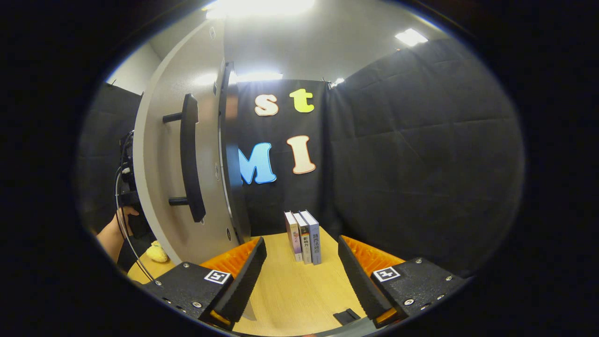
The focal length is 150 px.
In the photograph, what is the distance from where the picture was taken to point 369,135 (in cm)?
80.8

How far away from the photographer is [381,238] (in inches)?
28.39

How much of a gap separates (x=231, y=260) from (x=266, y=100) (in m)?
1.169

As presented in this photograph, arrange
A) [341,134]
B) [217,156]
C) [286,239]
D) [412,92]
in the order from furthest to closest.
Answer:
[341,134] → [286,239] → [412,92] → [217,156]

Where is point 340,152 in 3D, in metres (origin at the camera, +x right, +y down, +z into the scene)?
(0.280, -0.151, 0.998)

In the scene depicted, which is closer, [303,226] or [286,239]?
[303,226]

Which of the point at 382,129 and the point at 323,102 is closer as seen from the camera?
the point at 382,129

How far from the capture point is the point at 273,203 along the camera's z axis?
951 millimetres

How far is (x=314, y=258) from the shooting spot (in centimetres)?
54.5

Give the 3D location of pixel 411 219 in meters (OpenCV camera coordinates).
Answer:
(0.570, 0.278, 0.571)

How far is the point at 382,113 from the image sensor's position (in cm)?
70.8

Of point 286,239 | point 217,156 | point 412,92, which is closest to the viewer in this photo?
point 217,156

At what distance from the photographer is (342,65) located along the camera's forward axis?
180.7 centimetres

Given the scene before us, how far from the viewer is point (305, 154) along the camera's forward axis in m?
1.016

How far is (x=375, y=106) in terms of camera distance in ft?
2.450

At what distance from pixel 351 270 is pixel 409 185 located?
71.5cm

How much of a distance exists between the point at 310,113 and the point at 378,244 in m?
1.161

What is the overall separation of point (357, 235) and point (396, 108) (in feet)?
3.033

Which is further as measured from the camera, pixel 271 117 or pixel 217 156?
pixel 271 117

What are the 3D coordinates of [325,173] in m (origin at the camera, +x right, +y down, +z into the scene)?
(0.182, 0.011, 1.038)

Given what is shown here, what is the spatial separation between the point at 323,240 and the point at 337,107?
1056 millimetres

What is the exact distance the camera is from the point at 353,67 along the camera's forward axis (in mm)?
1835

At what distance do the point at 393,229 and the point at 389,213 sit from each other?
109 millimetres
